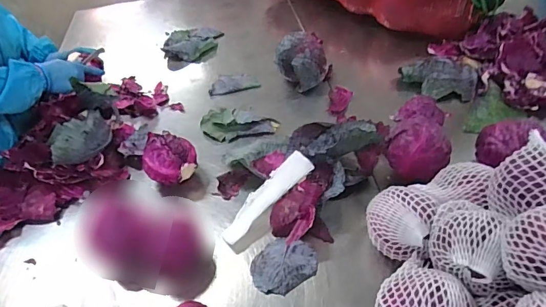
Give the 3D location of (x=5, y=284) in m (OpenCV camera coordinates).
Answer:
(-0.482, 0.237, 0.723)

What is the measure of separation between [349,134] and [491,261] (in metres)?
0.33

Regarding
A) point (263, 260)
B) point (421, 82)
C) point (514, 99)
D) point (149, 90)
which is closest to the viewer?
point (263, 260)

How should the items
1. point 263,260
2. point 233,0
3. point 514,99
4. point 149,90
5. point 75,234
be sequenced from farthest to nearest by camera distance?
1. point 233,0
2. point 149,90
3. point 514,99
4. point 75,234
5. point 263,260

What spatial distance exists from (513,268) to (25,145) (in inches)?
40.84

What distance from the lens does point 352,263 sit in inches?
27.44

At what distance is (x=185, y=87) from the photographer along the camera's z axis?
111.5 cm

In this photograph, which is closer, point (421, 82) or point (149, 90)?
point (421, 82)

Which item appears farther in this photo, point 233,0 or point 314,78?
point 233,0

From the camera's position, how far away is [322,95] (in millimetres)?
1039

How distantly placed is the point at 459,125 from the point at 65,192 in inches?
34.49

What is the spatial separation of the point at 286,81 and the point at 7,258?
2.455 feet

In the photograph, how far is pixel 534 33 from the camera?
99.1 centimetres

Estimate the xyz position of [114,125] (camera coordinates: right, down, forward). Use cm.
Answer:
(-37.2, -6.6, 94.4)

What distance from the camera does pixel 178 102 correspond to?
1.07 m

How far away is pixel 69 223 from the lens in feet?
2.65

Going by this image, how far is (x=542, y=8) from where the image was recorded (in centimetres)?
132.6

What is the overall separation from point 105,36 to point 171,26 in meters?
0.22

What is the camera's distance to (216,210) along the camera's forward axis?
0.80m

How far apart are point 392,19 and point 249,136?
1.932 ft

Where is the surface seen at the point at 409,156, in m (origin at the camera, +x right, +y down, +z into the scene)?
(0.250, 0.006, 0.733)

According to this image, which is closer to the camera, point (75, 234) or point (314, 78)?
point (75, 234)

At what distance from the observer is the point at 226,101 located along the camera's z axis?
3.464 feet
